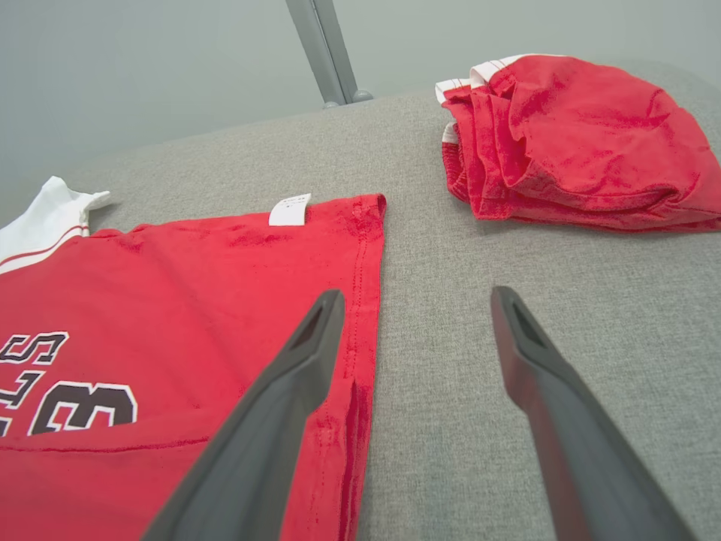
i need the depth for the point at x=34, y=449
22.2 cm
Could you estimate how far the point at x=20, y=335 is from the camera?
28.5 cm
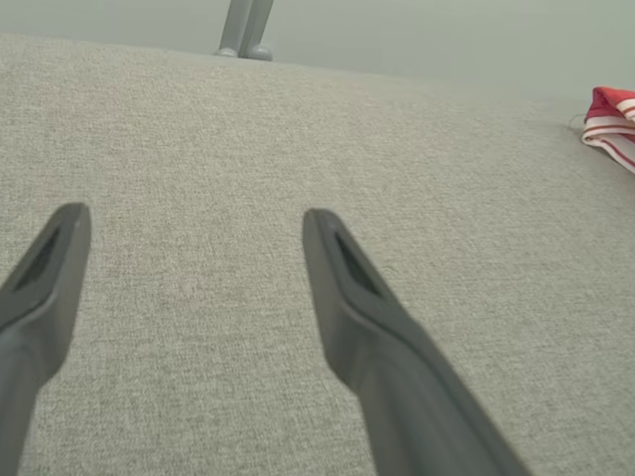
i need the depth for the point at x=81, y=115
26.1 cm
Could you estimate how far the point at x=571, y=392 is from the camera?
24.9 cm
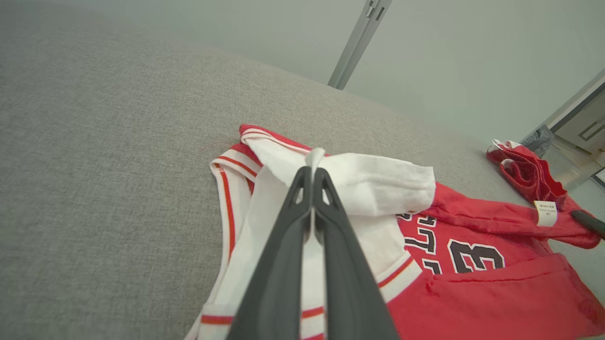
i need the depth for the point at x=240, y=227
15.4 cm
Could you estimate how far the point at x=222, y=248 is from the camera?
14.4 cm
